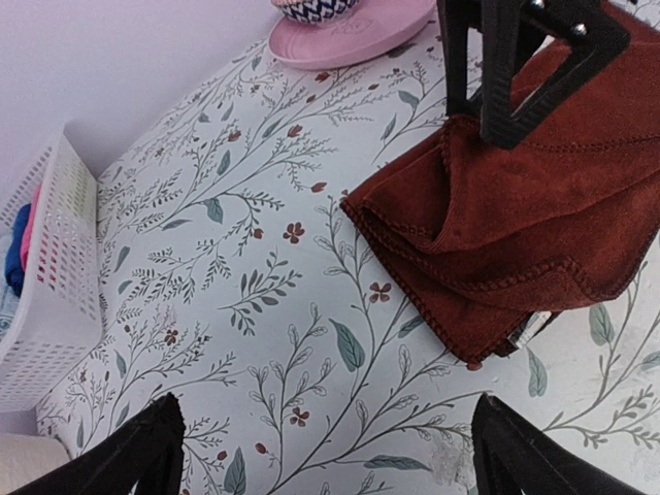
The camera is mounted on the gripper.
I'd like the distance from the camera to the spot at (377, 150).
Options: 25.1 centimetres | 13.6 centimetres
25.1 centimetres
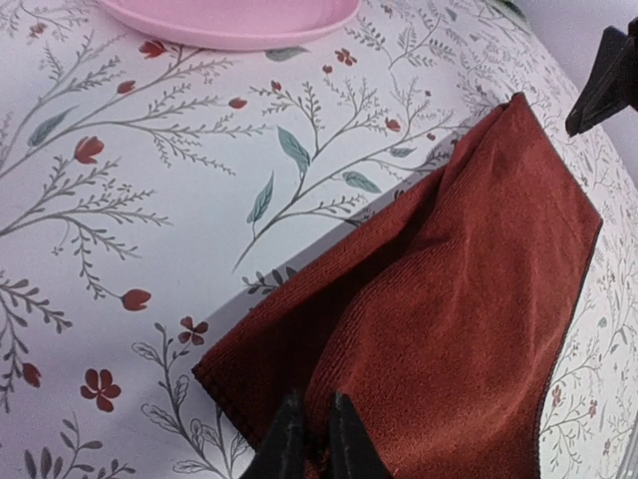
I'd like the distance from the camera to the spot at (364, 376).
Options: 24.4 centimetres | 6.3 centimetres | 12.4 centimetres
12.4 centimetres
